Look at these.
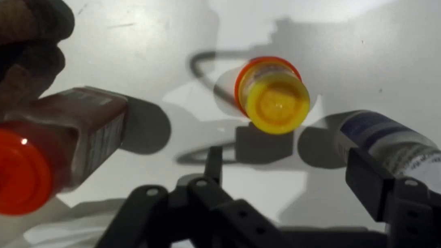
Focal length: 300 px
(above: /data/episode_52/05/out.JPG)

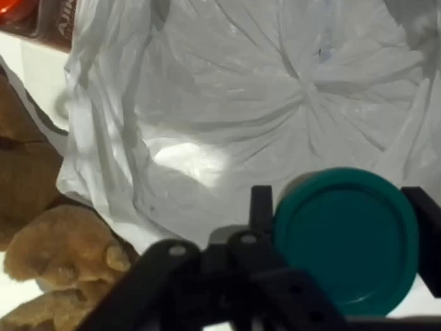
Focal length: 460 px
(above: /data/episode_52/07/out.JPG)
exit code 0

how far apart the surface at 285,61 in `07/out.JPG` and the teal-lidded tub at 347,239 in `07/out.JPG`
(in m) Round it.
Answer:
0.18 m
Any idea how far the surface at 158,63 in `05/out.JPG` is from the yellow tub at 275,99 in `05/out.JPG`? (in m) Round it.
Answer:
0.10 m
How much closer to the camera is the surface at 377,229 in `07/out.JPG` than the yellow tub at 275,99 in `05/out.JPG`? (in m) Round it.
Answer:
0.04 m
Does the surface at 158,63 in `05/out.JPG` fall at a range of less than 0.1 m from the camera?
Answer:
Nope
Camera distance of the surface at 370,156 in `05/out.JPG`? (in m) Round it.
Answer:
0.14 m
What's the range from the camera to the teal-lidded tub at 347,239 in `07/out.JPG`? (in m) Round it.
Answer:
0.14 m
